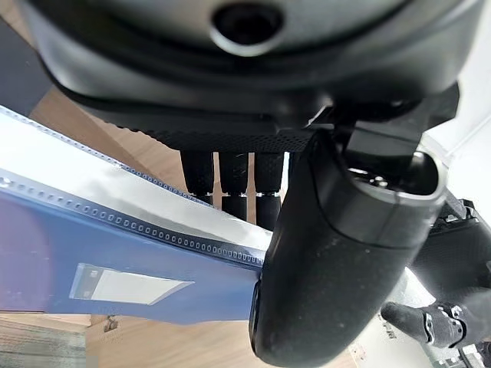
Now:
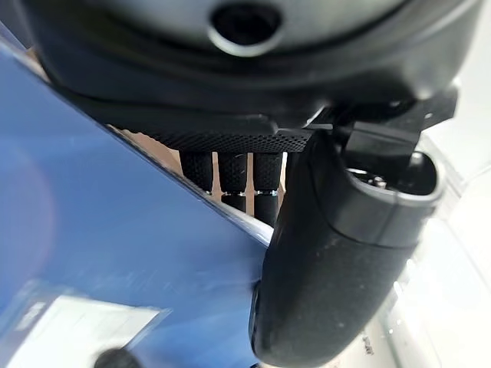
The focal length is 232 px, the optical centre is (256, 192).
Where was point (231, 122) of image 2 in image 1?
on the gripper
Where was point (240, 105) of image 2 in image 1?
on the gripper
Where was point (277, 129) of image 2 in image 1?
on the gripper
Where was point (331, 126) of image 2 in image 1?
on the gripper
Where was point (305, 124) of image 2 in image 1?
on the gripper
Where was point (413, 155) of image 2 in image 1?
on the gripper
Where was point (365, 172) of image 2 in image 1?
on the gripper
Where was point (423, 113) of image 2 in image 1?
on the gripper
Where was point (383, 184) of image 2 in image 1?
on the gripper
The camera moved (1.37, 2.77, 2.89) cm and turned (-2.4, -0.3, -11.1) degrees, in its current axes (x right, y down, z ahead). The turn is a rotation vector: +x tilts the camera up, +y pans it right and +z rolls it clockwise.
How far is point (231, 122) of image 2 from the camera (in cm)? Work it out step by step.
Match in image 1: it moves with the camera, so can't triangulate
Estimated depth ≈ 5.9 cm
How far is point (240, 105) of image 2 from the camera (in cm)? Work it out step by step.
Match in image 1: it moves with the camera, so can't triangulate
Estimated depth ≈ 5.4 cm
